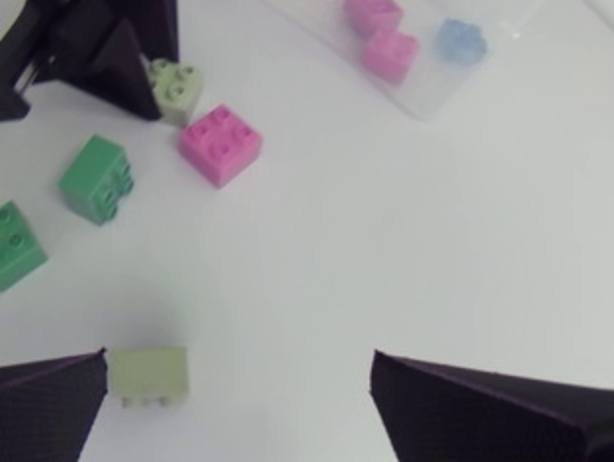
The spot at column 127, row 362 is 3.2 centimetres above the work surface.
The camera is 21.1 centimetres above the work surface.
